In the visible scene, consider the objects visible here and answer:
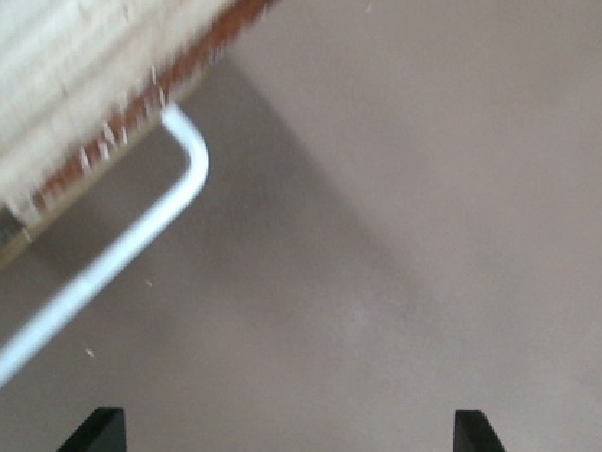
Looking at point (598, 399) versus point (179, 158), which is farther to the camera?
point (598, 399)

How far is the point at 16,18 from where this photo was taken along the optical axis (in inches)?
8.34

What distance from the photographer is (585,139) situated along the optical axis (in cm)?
44.9

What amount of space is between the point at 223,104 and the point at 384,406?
24.8 centimetres

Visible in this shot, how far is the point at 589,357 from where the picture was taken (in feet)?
1.553

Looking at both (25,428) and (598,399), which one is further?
(598,399)

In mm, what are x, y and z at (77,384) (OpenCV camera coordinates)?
(-138, 98, 350)

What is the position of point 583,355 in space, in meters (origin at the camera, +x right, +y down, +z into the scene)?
(0.245, 0.112, 0.471)

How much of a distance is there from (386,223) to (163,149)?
16.2 cm

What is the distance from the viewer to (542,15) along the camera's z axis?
0.426 meters

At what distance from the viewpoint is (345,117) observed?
387mm

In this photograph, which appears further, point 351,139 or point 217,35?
point 351,139

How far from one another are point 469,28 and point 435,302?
0.676ft

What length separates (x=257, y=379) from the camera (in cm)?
38.5

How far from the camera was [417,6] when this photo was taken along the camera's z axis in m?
0.395

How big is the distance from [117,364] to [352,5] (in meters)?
0.283

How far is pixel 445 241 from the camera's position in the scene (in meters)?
0.420

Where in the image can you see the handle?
(75, 298)
